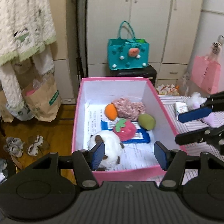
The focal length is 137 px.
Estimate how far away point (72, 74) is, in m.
1.212
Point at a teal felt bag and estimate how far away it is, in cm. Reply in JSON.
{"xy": [128, 53], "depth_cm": 87.1}
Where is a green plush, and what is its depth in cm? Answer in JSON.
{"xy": [146, 121], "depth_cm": 37.0}
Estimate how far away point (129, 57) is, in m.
0.918
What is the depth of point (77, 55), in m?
1.229
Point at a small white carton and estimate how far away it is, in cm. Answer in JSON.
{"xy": [181, 108], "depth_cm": 46.8}
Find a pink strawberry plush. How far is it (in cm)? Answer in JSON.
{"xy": [124, 129], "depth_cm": 32.3}
